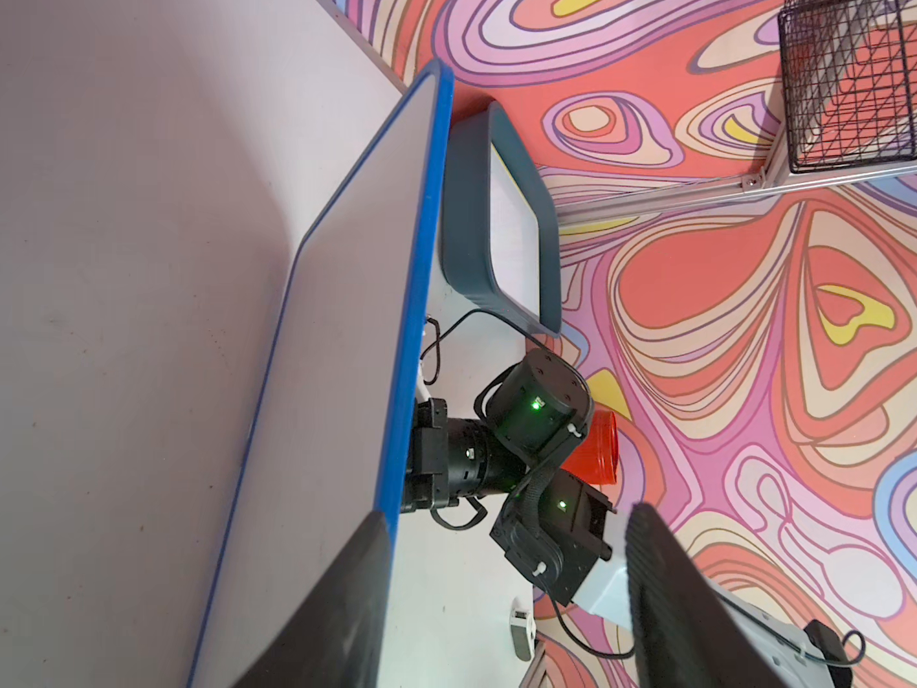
- What's the approach distance from the fingertips to the teal storage box seen at (466, 227)?
A) 16.7 in
B) 7.8 in
C) 3.7 in
- A) 16.7 in
- Which way is the teal storage box seen at (466, 227), left or right of the gripper jaws?
A) left
B) right
- A) left
